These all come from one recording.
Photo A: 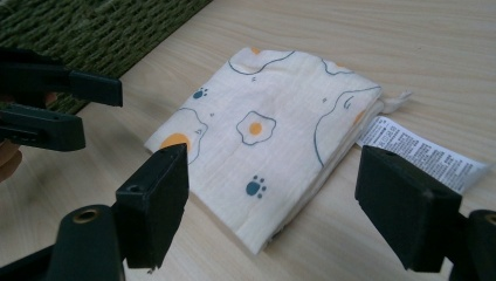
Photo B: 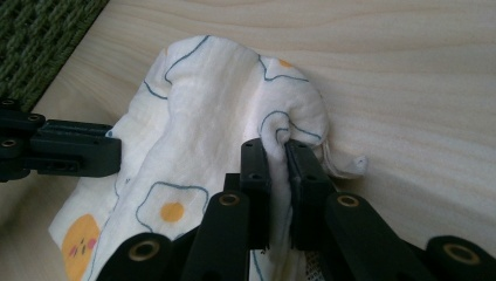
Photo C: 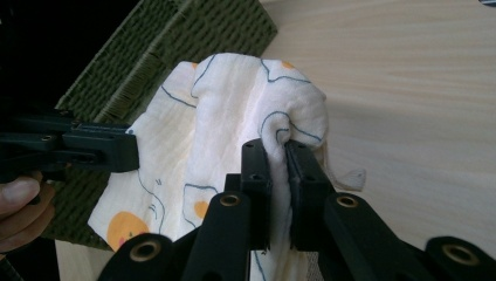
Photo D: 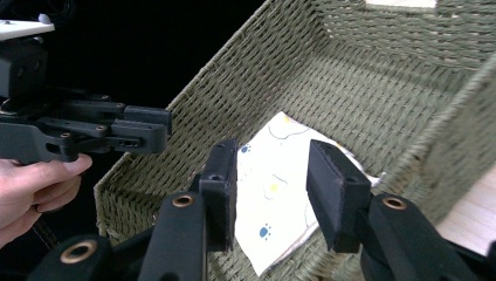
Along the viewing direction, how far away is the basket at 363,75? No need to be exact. About 32cm
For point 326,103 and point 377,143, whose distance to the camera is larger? Point 326,103
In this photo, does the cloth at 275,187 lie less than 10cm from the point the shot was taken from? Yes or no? No
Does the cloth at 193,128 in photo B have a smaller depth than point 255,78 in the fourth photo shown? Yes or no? Yes
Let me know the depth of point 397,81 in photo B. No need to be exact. About 11cm
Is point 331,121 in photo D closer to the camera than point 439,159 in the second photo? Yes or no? No
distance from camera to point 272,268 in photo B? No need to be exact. About 8cm
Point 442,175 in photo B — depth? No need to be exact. About 9cm
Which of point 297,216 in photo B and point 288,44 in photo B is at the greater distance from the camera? Point 288,44 in photo B
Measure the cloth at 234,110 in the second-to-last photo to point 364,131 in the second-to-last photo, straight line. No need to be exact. About 16cm
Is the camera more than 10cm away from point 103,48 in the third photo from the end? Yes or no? Yes
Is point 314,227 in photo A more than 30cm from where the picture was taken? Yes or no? No
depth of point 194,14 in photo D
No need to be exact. About 84cm
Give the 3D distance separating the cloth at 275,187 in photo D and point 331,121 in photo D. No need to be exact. About 11cm
